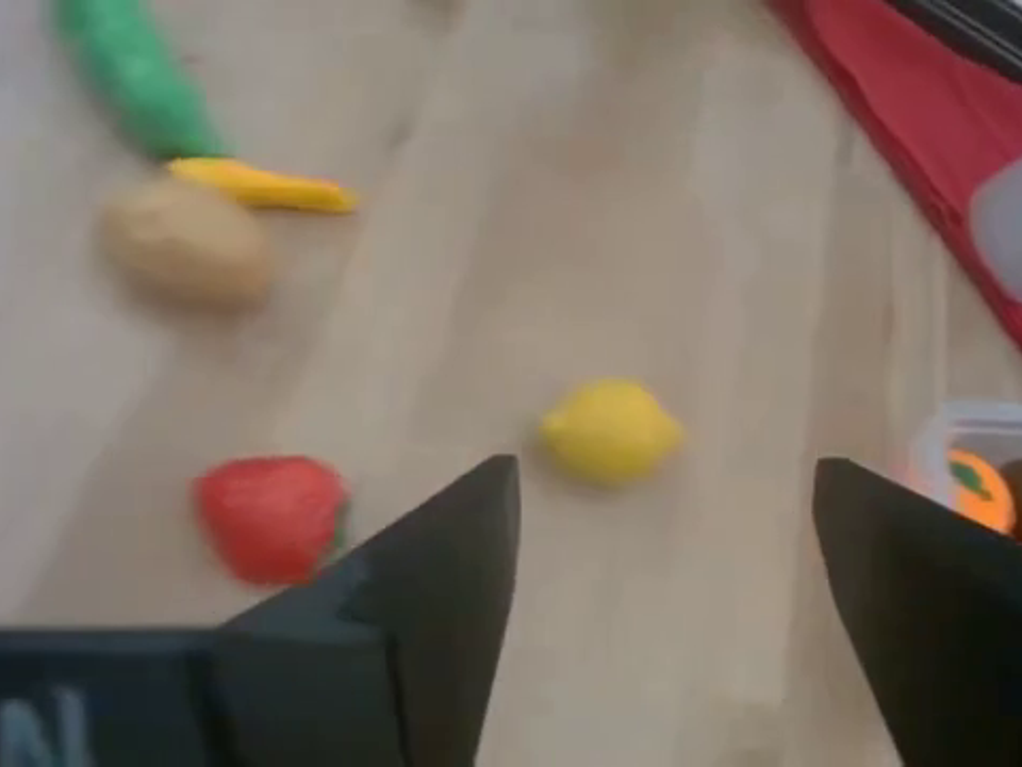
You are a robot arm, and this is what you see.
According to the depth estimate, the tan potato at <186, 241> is 9 inches from the camera.
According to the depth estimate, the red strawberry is 8 inches from the camera.
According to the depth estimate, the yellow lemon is 11 inches from the camera.
